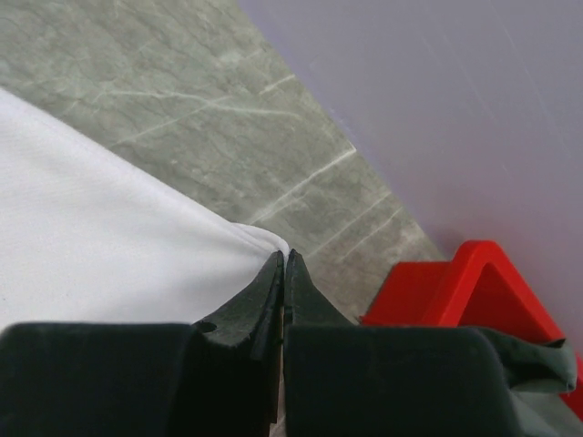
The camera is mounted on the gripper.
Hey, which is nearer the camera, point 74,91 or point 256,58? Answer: point 74,91
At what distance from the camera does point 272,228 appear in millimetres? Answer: 230 millimeters
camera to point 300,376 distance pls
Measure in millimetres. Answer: 31 millimeters
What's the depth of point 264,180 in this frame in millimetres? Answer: 228 millimeters
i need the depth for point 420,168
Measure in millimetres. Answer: 251 millimeters
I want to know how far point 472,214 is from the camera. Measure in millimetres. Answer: 256 millimeters
